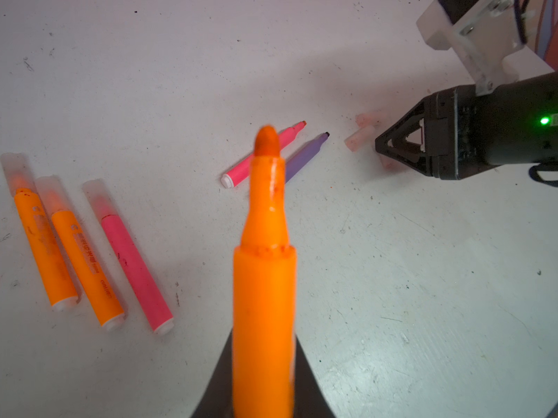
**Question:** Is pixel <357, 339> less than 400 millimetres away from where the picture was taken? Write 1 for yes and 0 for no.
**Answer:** 1

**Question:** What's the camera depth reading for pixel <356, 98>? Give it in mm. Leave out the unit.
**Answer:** 324

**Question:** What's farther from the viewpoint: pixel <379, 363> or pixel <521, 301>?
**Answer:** pixel <521, 301>

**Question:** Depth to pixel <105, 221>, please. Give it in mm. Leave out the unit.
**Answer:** 180

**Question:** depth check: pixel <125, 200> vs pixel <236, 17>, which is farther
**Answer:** pixel <236, 17>

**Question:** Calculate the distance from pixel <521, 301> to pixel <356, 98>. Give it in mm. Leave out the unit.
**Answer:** 276

